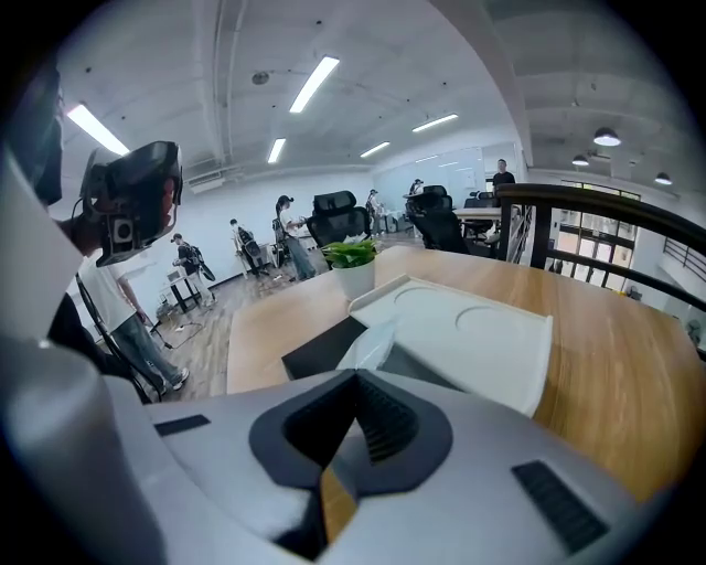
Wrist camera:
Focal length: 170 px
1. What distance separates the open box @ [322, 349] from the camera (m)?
0.219 metres
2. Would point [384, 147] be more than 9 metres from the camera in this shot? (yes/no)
No
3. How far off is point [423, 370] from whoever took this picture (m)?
0.152 metres
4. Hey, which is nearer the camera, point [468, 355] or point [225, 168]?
Point [468, 355]
